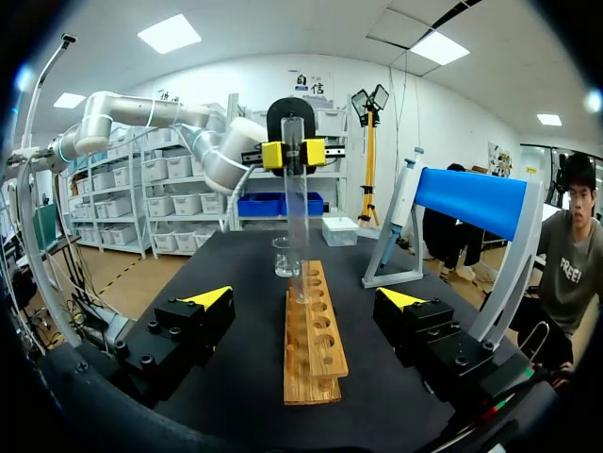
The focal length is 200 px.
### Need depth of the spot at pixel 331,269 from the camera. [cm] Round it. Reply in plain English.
In camera coordinates, the spot at pixel 331,269 has a depth of 50 cm.

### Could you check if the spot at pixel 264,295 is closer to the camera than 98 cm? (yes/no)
Yes.

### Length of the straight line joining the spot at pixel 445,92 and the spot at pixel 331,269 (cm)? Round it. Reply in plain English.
As the crow flies, the spot at pixel 445,92 to the spot at pixel 331,269 is 363 cm.

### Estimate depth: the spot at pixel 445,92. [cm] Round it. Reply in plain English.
The camera is separated from the spot at pixel 445,92 by 218 cm.

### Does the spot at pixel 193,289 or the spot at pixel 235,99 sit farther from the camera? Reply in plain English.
Comparing the spot at pixel 193,289 with the spot at pixel 235,99, the object at greater depth is the spot at pixel 235,99.

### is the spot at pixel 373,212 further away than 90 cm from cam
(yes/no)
Yes.

